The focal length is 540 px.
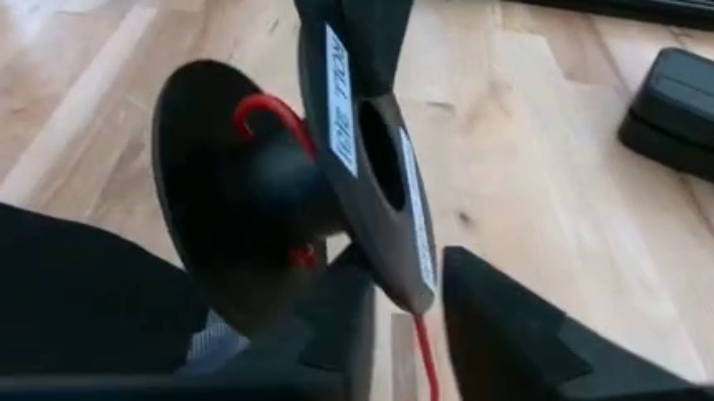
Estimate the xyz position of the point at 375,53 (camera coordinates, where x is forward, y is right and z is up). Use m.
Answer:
(0.115, 0.004, 0.032)

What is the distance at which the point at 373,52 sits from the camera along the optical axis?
0.114 meters

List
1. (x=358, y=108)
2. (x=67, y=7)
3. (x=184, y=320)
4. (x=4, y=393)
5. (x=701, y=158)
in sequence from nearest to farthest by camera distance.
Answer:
(x=4, y=393), (x=358, y=108), (x=184, y=320), (x=701, y=158), (x=67, y=7)

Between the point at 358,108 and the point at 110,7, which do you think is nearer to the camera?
the point at 358,108

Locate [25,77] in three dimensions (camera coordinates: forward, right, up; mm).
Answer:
(297, -186, 69)

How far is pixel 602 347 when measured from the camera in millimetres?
67

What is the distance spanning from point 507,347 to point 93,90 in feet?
0.957

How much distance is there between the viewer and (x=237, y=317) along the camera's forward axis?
4.09 inches

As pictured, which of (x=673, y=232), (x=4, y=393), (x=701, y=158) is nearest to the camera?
(x=4, y=393)

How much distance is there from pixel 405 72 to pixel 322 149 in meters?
0.276

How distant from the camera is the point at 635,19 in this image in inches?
18.31

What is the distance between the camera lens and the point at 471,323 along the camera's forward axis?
8.6 centimetres

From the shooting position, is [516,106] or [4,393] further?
[516,106]

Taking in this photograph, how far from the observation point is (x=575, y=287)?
0.800 ft

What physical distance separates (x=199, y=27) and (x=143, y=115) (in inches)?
4.00

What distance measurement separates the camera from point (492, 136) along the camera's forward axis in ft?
1.037

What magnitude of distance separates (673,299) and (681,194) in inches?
3.25

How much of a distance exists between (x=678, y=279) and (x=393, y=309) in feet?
0.467

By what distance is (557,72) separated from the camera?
382 mm

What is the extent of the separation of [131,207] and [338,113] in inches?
6.80

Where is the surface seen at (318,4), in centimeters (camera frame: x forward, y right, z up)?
(11.4, -0.8, 4.3)

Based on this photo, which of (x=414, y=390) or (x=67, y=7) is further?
(x=67, y=7)

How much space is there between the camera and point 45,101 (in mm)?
285
